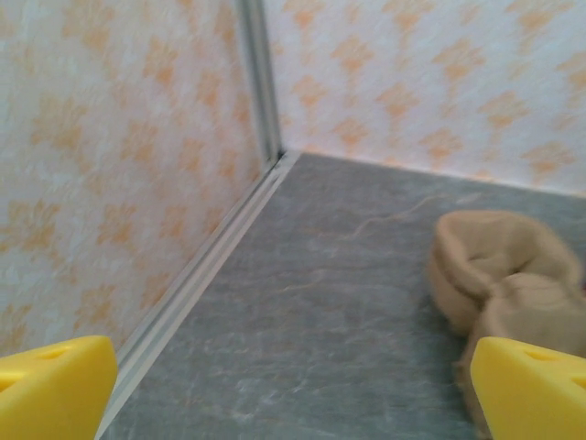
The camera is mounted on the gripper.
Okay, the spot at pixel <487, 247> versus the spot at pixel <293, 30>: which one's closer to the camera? The spot at pixel <487, 247> is closer.
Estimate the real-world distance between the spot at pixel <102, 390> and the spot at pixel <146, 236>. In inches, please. Close to 15.1 in.
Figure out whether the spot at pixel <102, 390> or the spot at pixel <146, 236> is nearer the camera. The spot at pixel <102, 390> sits closer.
